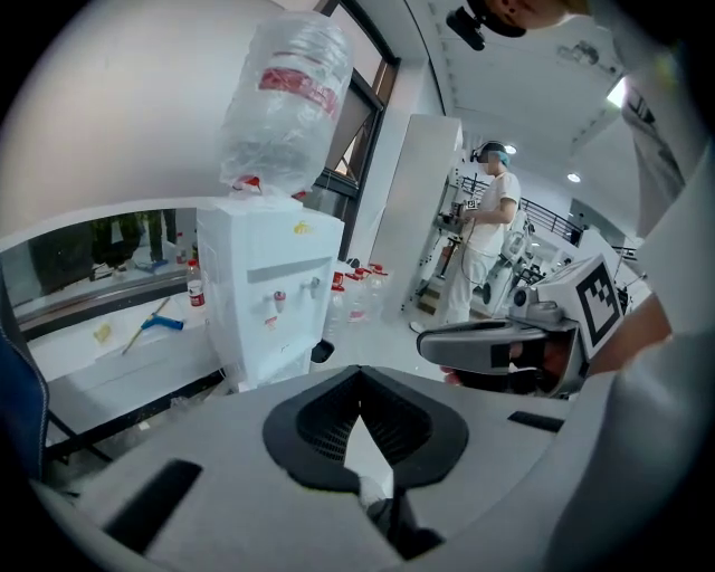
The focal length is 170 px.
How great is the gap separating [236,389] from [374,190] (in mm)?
1667

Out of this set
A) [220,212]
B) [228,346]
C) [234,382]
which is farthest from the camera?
[234,382]

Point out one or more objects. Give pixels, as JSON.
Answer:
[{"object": "dispenser", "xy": [274, 296]}]

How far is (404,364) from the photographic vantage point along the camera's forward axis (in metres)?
1.143

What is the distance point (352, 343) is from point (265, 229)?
1.104m

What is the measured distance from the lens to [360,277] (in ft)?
3.777

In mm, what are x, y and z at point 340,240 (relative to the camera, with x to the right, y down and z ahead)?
(-47, -120, 470)

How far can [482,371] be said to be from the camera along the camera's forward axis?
102 mm

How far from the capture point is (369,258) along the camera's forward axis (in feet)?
5.084

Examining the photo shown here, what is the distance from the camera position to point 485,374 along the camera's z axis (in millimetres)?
110

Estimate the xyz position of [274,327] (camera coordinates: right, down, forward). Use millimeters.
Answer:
(-222, 122, 421)

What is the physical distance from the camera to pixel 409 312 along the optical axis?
1925mm

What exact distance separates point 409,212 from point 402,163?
435mm

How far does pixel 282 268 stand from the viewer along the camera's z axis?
370 millimetres

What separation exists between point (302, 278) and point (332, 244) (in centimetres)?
12.4

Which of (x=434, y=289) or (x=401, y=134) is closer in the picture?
(x=401, y=134)

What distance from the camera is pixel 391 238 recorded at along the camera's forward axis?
1.401 m

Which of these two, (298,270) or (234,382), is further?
(234,382)
